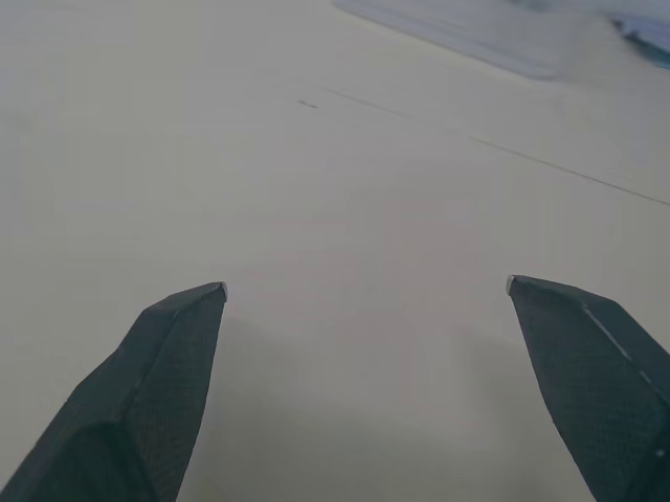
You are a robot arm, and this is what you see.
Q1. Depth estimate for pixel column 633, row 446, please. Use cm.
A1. 6.1 cm

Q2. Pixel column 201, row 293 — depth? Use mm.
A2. 89 mm

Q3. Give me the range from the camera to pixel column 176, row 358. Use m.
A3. 0.071 m

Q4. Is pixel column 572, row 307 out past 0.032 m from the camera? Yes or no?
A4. Yes

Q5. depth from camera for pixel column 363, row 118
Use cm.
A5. 19.9 cm

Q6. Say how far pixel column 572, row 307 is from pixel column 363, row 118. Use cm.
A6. 14.7 cm

